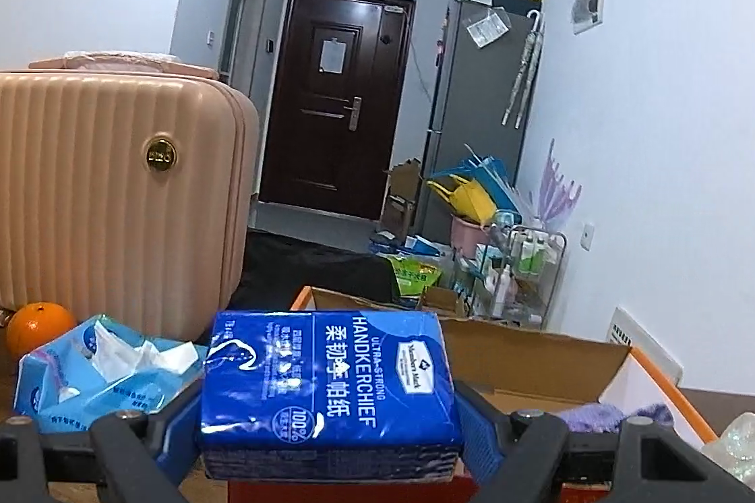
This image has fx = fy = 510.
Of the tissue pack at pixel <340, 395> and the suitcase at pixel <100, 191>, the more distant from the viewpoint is the suitcase.
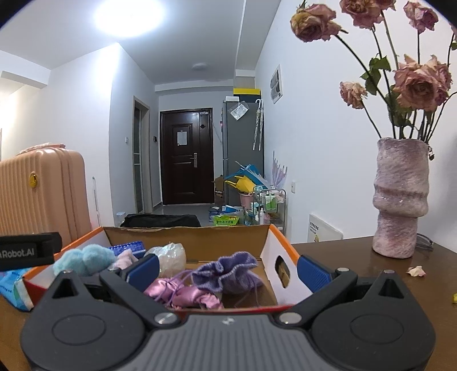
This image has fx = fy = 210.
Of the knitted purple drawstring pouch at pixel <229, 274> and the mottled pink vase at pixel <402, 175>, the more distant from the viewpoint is the mottled pink vase.
